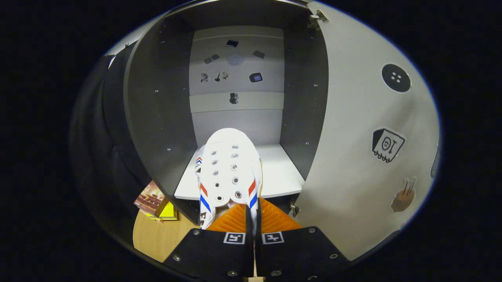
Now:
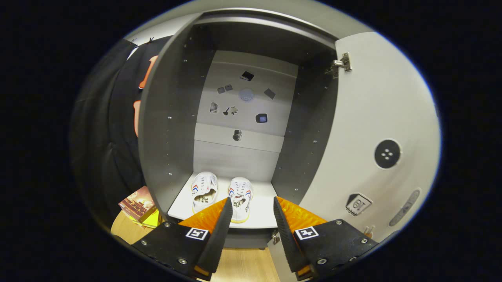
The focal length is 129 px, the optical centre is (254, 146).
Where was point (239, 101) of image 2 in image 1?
[229, 66]
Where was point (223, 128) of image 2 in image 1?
[218, 94]
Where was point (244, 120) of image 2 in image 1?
[237, 82]
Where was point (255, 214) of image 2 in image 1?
[268, 178]
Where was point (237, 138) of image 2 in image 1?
[234, 101]
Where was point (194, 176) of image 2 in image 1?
[198, 150]
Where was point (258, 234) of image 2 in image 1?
[276, 202]
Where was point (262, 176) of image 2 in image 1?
[269, 137]
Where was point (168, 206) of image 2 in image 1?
[174, 188]
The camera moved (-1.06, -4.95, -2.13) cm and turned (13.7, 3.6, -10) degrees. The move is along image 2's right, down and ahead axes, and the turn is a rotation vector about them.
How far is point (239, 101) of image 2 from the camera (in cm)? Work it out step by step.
Same point in image 1: (229, 66)
Lens distortion: too large to triangulate
Estimated depth ≈ 44.4 cm
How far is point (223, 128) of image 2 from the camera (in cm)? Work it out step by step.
Same point in image 1: (218, 94)
Lens distortion: too large to triangulate
Estimated depth ≈ 45.8 cm
